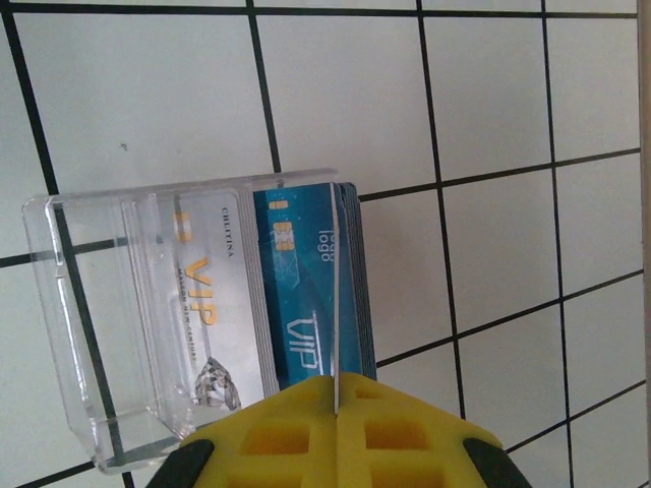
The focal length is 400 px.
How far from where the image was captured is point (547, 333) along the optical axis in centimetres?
29.4

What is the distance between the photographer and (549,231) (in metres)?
0.285

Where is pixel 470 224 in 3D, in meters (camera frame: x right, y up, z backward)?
(0.093, 0.015, -0.257)

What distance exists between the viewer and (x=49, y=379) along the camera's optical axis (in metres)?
0.176

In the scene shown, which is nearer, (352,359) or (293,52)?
(352,359)

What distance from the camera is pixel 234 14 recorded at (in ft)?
0.628

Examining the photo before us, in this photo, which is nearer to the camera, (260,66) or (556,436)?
(260,66)

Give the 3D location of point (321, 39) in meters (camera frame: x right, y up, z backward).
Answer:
(-0.002, 0.109, -0.209)

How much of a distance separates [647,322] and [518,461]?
168 mm

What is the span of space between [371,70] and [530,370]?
235 millimetres

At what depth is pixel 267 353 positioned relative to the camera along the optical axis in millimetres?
151

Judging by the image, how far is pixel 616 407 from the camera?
1.097 feet

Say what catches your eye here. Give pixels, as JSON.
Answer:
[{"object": "edge-on credit card", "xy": [336, 315]}]

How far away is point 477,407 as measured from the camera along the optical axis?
274mm

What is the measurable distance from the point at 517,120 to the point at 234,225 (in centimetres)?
21.4

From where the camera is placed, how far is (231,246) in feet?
0.478

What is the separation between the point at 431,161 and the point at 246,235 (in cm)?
14.2
